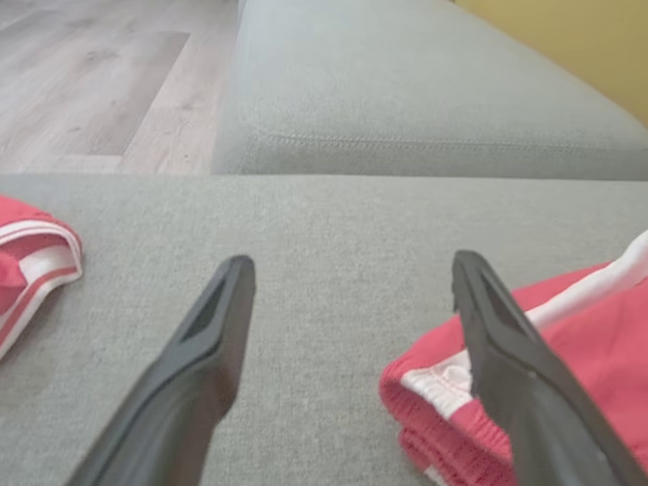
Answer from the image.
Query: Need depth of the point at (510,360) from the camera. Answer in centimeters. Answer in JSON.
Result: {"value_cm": 7.8}
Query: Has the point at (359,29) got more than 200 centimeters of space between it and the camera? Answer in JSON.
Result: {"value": false}
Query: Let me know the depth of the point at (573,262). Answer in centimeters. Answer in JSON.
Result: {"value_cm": 29.1}
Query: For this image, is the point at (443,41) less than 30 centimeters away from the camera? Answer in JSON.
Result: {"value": false}
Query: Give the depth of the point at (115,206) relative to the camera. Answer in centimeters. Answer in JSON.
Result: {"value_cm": 33.3}
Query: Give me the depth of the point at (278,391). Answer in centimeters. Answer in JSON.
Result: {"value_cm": 21.1}
